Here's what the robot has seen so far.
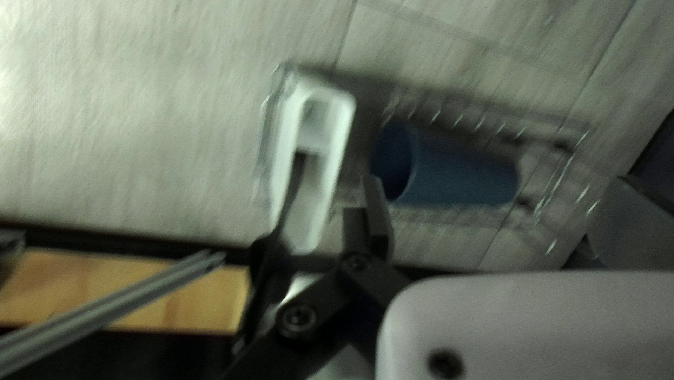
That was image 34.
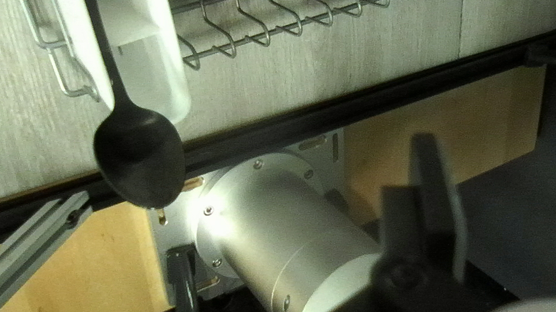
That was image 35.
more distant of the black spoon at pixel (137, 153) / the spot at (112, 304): The spot at (112, 304)
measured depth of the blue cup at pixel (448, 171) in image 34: 36.5 cm
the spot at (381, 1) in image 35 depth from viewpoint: 53.9 cm
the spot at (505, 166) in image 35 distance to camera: 83.5 cm
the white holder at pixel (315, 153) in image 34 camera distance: 34.2 cm
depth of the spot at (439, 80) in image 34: 41.4 cm
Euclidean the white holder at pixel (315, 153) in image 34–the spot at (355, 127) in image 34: 9.2 cm
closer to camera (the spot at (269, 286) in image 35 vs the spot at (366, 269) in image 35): The spot at (366, 269) in image 35
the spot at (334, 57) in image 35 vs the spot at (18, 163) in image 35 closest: The spot at (18, 163) in image 35
